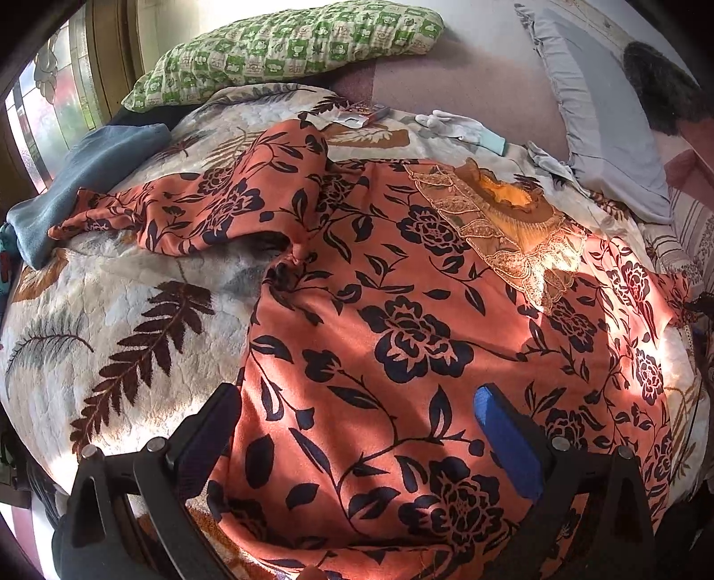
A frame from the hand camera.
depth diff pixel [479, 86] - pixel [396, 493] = 10 in.
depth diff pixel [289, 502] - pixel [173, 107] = -9 in.
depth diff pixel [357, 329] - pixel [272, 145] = -2 in.
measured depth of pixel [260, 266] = 9 in.
